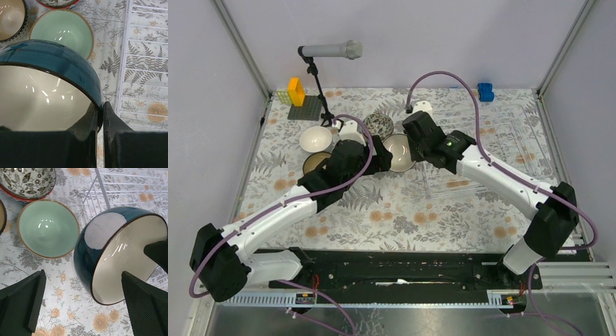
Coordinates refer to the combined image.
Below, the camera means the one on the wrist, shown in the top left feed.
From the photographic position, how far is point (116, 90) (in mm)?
335

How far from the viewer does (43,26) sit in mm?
300

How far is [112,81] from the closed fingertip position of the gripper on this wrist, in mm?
195

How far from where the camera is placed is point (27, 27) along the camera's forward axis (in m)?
0.316

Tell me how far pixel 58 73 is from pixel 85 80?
2.2 centimetres

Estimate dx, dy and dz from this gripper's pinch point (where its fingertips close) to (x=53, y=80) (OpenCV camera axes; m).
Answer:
(-0.051, -0.024, 0.034)

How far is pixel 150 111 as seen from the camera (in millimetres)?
326

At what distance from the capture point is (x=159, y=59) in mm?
321

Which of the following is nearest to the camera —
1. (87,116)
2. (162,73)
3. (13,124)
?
(87,116)

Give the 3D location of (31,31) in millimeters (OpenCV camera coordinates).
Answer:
(-95, -96, 292)

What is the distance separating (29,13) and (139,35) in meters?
0.232

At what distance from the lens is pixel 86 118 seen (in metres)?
0.099

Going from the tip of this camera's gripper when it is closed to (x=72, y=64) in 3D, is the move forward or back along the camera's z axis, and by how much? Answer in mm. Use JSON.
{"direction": "back", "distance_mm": 34}

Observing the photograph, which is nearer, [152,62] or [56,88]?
[56,88]

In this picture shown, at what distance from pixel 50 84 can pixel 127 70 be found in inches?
7.97

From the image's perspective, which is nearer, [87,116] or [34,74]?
[87,116]

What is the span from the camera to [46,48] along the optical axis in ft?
0.379

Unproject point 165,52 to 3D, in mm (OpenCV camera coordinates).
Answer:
(181, -71, 319)

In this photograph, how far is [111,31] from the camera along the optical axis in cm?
33.3

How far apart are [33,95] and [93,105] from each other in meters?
0.092

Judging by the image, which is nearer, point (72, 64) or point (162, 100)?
point (72, 64)

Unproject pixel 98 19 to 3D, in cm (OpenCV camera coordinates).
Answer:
(3.3, -14.5, 33.7)

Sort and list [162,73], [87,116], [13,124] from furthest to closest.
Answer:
[162,73]
[13,124]
[87,116]

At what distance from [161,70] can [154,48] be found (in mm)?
51

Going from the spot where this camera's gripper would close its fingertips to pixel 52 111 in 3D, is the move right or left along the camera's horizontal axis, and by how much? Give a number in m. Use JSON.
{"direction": "left", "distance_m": 0.054}

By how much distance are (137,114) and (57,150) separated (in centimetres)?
32.8

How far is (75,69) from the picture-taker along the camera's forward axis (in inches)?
4.46
